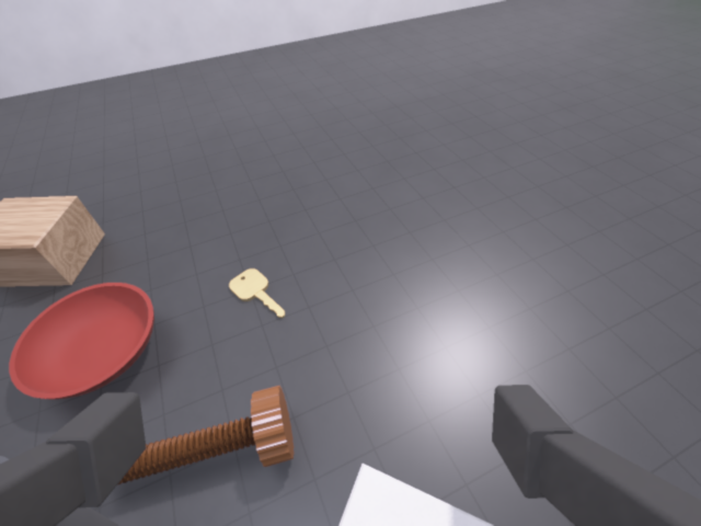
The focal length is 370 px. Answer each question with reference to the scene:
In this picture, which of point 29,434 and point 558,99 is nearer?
point 29,434

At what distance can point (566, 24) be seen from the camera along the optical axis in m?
0.676

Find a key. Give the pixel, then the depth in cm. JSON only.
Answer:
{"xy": [254, 289], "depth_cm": 28.4}

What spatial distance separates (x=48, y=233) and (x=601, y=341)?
1.333 ft

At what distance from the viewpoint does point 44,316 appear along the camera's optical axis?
254 mm

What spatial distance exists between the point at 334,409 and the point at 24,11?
68.8 cm

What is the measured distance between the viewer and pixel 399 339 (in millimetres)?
254

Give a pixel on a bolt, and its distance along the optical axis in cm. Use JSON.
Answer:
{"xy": [225, 438], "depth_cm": 19.2}

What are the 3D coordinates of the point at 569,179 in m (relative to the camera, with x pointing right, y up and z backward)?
(0.218, 0.084, -0.366)

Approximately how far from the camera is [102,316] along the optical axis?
10.70 inches

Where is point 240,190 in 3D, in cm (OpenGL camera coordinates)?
(-11.3, 7.5, -37.8)

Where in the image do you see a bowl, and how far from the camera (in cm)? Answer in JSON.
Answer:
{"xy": [82, 341], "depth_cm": 25.9}

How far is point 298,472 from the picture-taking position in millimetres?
202

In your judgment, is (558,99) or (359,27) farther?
(359,27)

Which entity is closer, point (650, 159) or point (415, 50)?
point (650, 159)

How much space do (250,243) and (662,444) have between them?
1.020 feet

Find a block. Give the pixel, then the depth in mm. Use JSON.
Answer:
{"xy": [45, 240], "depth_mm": 276}

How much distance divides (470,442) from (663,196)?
30.8cm

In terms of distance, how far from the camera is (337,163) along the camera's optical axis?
40.3cm

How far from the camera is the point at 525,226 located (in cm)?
32.4

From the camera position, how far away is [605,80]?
20.18 inches
